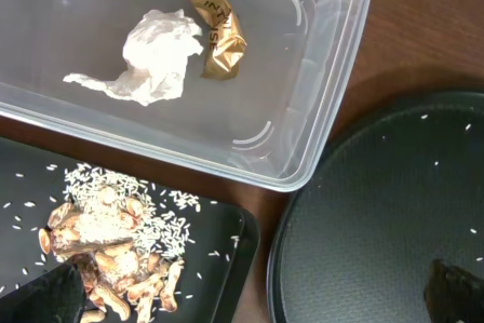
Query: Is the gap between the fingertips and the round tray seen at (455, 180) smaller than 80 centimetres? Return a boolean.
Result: True
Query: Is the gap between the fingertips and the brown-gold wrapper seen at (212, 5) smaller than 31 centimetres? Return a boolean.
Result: True
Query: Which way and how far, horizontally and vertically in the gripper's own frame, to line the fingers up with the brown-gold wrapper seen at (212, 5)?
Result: Left: 3.7 centimetres / up: 5.7 centimetres
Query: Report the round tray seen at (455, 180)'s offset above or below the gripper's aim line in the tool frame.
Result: Down: 10.6 centimetres
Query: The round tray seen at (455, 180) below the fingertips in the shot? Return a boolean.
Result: False
